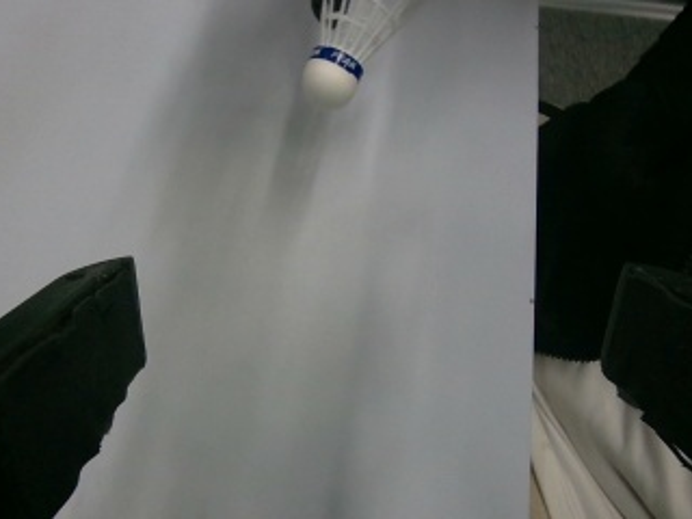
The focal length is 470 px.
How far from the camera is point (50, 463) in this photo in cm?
6.2

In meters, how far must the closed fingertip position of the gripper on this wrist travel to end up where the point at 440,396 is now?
0.147

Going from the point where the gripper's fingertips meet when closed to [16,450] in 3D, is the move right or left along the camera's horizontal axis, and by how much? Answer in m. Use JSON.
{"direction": "left", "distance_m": 0.046}

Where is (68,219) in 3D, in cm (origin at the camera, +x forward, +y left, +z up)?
(28.0, 17.0, 2.5)

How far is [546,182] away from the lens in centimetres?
30.9

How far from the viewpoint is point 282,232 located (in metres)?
0.276

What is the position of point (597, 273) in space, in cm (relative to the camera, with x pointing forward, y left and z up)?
(26.0, -13.7, -0.8)

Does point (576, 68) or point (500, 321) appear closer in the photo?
point (500, 321)

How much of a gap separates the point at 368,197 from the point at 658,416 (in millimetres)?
219

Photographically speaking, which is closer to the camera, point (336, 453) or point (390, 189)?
point (336, 453)

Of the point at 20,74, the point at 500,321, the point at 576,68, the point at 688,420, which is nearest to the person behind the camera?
the point at 688,420

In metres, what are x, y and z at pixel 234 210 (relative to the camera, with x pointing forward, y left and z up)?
(0.281, 0.067, 0.029)

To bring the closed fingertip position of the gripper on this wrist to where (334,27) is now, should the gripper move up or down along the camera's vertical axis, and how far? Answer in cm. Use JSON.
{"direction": "up", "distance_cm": 11.4}

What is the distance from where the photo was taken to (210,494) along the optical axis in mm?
224

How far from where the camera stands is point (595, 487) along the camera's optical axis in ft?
0.863

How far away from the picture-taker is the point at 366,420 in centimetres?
23.6

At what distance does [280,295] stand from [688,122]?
233 millimetres

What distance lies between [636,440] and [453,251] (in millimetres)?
138

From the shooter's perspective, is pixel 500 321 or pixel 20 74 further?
pixel 20 74

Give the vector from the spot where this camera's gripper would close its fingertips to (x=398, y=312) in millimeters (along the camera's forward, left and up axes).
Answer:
(144, -23, -21)

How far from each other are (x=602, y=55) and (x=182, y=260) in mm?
1262

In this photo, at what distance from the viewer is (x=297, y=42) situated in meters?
0.332

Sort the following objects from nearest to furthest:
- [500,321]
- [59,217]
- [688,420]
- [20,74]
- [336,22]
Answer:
1. [688,420]
2. [336,22]
3. [500,321]
4. [59,217]
5. [20,74]

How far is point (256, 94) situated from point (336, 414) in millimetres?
213

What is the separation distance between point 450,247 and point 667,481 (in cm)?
15.9

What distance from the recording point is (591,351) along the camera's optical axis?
26.0 cm

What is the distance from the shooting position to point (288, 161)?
295 mm
